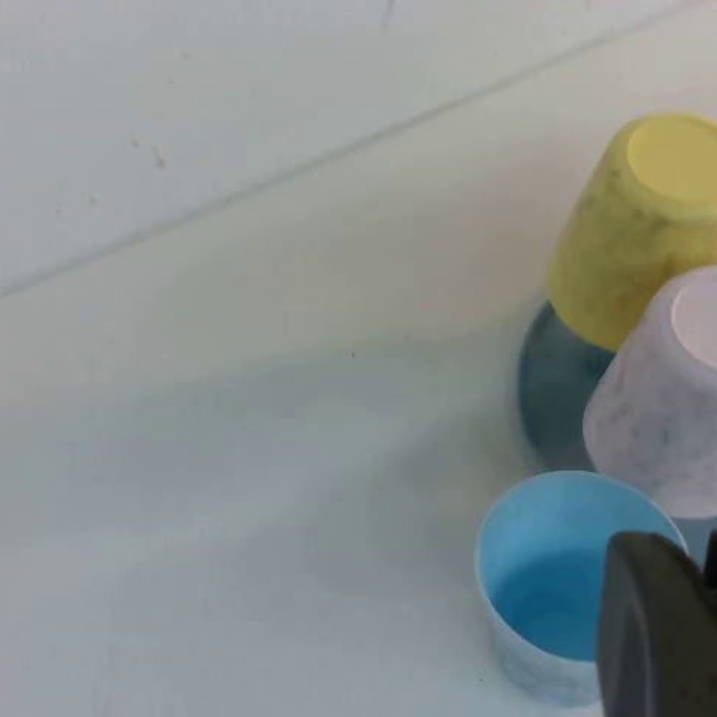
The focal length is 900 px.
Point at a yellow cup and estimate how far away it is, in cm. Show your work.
Pixel: (659, 212)
Endpoints: (591, 343), (713, 122)
Apparent size = sqrt((713 - 591)^2 + (343 - 122)^2) = 252 px
Actual size: about 10.5 cm
Distance = focal length * actual size / apparent size = 900 * 10.5 / 252 = 37.5 cm
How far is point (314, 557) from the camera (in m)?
0.456
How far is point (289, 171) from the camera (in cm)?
58.1
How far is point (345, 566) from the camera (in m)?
0.453
